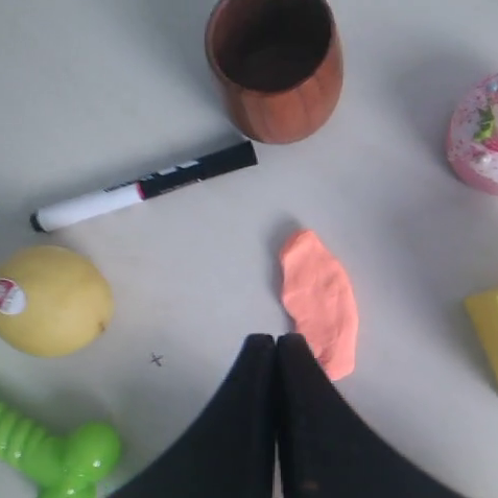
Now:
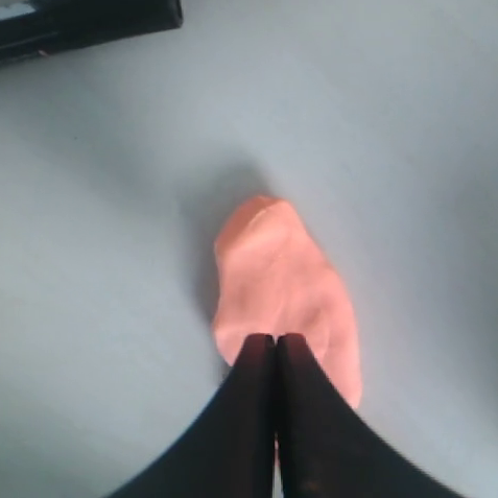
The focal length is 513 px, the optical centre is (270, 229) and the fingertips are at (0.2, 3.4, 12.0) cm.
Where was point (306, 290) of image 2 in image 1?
[325, 270]
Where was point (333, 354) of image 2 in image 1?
[341, 299]
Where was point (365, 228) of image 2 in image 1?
[350, 240]
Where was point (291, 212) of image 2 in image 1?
[313, 235]
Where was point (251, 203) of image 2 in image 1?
[294, 233]
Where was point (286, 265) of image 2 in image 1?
[314, 259]
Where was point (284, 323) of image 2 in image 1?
[316, 287]
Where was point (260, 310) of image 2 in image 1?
[304, 283]
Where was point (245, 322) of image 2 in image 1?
[297, 290]
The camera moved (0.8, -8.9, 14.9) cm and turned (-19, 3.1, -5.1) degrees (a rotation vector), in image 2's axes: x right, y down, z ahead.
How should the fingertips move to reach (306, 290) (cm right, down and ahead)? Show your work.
In image 1: (325, 270)
Lens distortion: small
Without the rotation = (325, 270) rotated by (19, -3.1, 5.1) degrees = (302, 101)
Shift in y = 101 - 290 = -189 px
Pixels from centre = 101 - 229 = -128 px
Depth = (focal length * move down - pixels from centre * move ahead) / shift = (513 * (-8.9) - (-128) * 14.9) / (-189) = (-4565.7 - (-1907.2)) / (-189) = -2658.5 / (-189) = 14.1 cm
Right of the camera = (x - centre x) * depth / focal length = (306 - 270) * 14.1 / 513 = 1.0 cm
Down from the camera = (y - centre y) * depth / focal length = (290 - 229) * 14.1 / 513 = 1.7 cm
Offset = (right, down, depth) - fingertips = (1.0, 1.7, 14.1) - (0.2, 3.4, 12.0) = (0.8, -1.7, 2.1) cm
Between the fingers? no
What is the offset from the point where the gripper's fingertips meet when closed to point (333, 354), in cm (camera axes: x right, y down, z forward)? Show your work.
In image 1: (341, 299)
Lens distortion: small
Without the rotation = (341, 299) rotated by (19, -3.1, 5.1) degrees = (314, 132)
Shift in y = 132 - 354 = -222 px
Pixels from centre = 132 - 229 = -97 px
Depth = (focal length * move down - pixels from centre * move ahead) / shift = (513 * (-8.9) - (-97) * 14.9) / (-222) = (-4565.7 - (-1445.3)) / (-222) = -3120.4 / (-222) = 14.1 cm
Right of the camera = (x - centre x) * depth / focal length = (333 - 270) * 14.1 / 513 = 1.7 cm
Down from the camera = (y - centre y) * depth / focal length = (354 - 229) * 14.1 / 513 = 3.4 cm
Offset = (right, down, depth) - fingertips = (1.7, 3.4, 14.1) - (0.2, 3.4, 12.0) = (1.5, 0.0, 2.1) cm
Between the fingers? no
